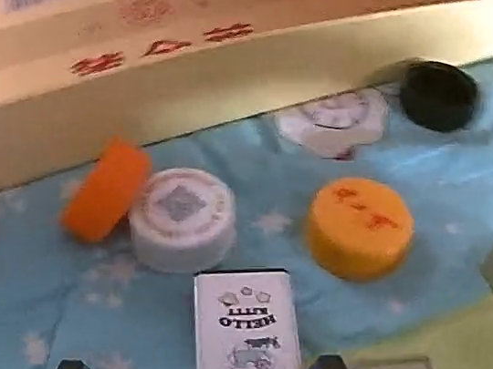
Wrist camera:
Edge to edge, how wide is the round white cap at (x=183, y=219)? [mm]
Approx. 28 mm
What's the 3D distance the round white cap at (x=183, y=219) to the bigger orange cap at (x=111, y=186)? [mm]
Approx. 21 mm
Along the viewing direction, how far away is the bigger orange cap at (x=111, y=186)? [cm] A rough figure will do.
Approx. 15 cm
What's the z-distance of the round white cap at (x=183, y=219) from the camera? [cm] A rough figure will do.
Approx. 15 cm
